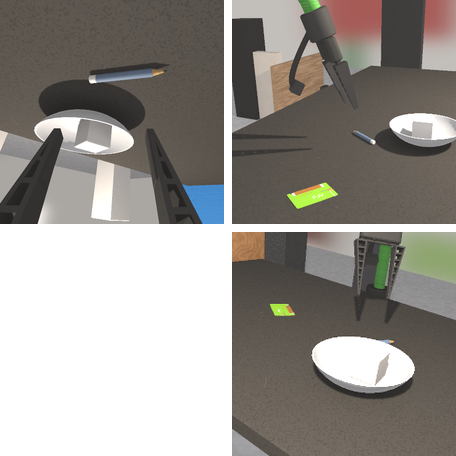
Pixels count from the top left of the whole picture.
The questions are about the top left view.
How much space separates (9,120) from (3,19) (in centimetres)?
26.7

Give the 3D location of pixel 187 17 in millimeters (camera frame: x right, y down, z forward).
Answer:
(69, -87, 149)

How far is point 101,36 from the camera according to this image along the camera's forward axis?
0.567 feet

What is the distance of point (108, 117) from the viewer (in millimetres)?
274

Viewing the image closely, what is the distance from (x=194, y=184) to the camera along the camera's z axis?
3.206 ft

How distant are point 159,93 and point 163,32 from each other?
10.0 cm

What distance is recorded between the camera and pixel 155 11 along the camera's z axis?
14.7 cm

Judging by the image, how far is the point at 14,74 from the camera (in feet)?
0.776

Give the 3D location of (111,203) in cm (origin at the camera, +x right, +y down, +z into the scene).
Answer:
(-0.1, 63.8, 115.4)

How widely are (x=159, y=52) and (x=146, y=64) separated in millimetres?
22

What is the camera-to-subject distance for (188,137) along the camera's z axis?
1.248 feet

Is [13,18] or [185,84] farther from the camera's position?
[185,84]

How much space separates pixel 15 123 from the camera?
1.262 feet

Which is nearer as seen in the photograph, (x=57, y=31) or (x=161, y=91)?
(x=57, y=31)

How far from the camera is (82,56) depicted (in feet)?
0.650

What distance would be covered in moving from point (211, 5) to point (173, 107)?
0.165 meters
